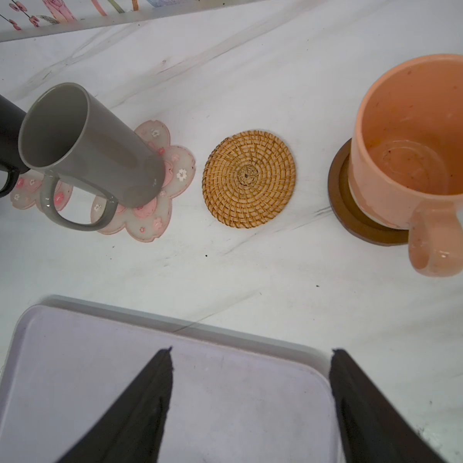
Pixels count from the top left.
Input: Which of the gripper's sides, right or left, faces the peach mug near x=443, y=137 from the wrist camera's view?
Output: right
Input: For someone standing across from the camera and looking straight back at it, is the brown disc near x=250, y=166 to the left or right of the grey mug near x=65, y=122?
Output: left
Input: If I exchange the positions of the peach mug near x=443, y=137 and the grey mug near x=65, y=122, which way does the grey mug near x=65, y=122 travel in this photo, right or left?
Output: right
